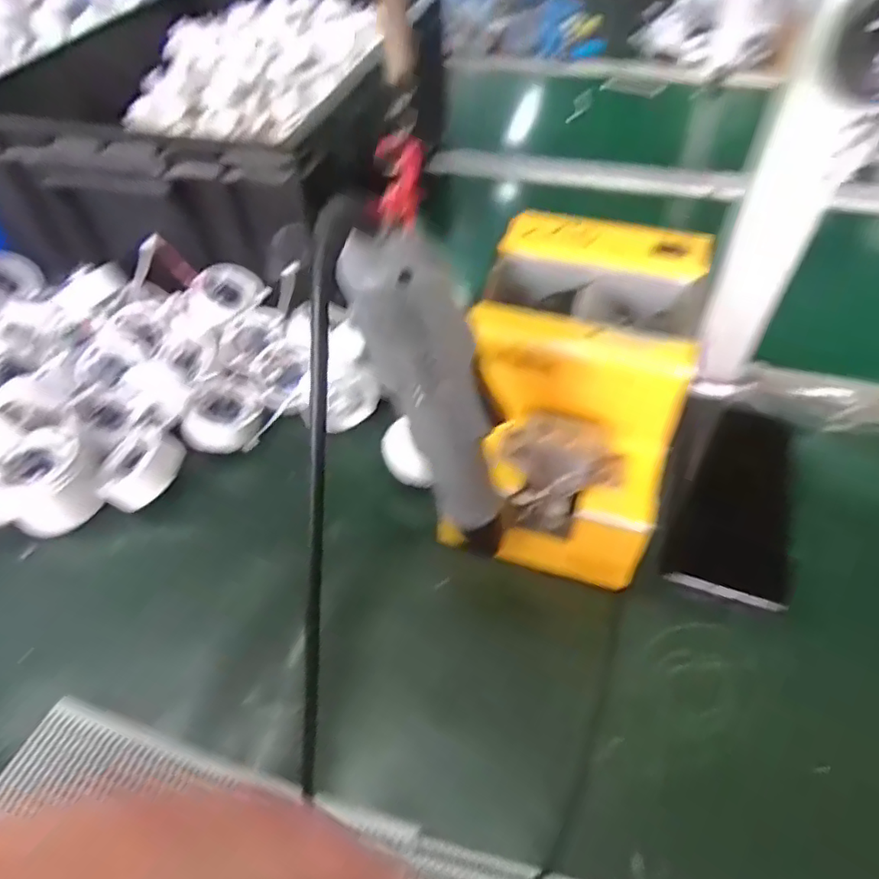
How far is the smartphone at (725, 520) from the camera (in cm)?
42.4
